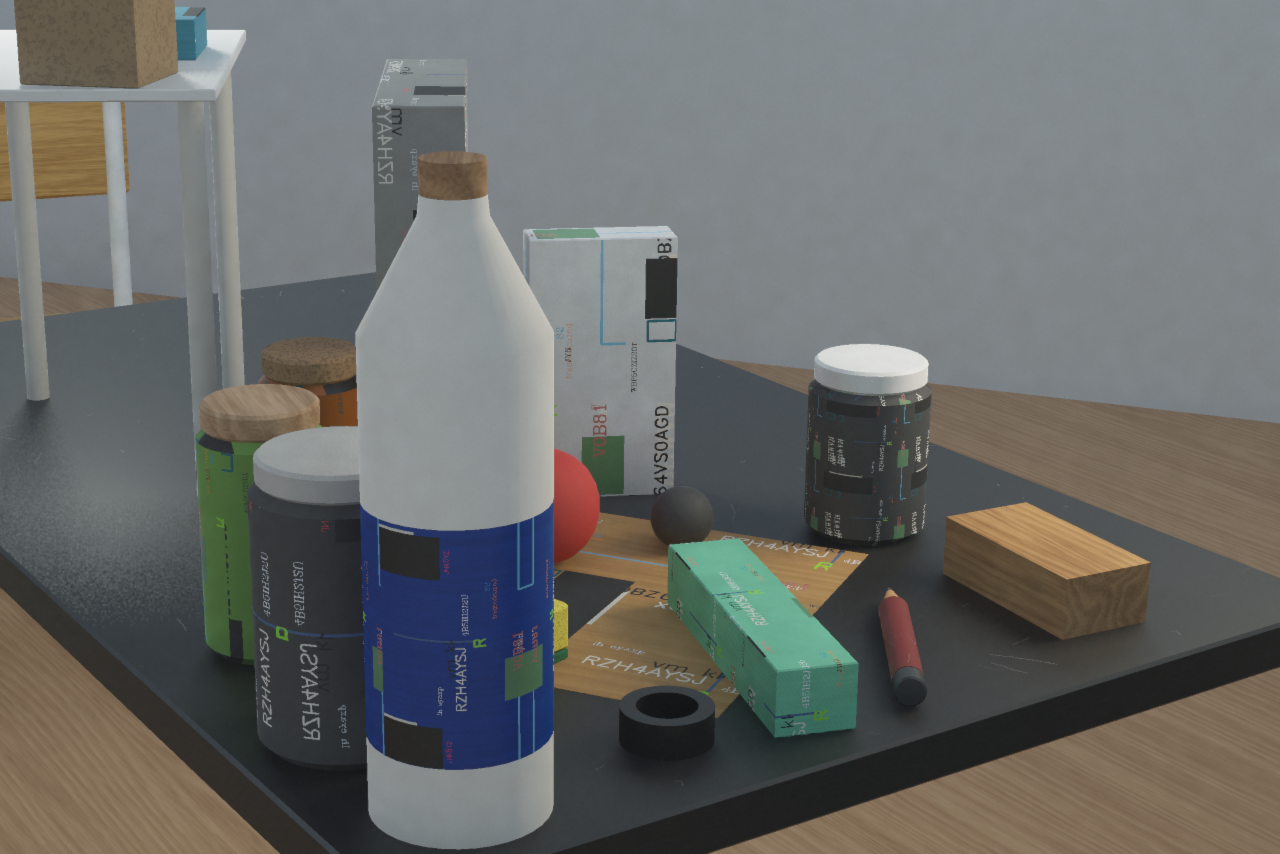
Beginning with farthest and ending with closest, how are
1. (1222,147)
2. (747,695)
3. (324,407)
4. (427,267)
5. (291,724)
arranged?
(1222,147) > (324,407) > (747,695) > (291,724) > (427,267)

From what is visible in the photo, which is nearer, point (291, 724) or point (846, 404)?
point (291, 724)

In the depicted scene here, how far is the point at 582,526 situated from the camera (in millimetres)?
1305

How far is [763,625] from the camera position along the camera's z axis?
114.5cm

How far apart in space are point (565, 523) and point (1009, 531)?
266mm

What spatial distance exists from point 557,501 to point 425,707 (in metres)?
0.339

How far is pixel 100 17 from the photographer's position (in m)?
1.327

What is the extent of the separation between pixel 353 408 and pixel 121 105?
2.171 m

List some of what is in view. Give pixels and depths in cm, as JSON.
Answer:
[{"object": "block", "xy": [1046, 570], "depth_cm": 123.4}, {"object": "marker", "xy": [901, 650], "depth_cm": 116.8}]

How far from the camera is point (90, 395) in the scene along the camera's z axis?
65.64 inches

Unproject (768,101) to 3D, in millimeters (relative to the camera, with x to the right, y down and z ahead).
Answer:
(278, -705, 4667)

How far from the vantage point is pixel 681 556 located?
1.242 metres

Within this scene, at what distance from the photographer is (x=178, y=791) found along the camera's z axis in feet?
9.265

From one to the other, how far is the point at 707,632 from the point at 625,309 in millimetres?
295

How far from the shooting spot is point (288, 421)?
1.142 m

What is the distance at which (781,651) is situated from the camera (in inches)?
43.79

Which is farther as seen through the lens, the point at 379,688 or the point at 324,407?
the point at 324,407

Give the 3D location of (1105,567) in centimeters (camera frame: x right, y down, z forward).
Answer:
(26.7, 8.1, 123.7)
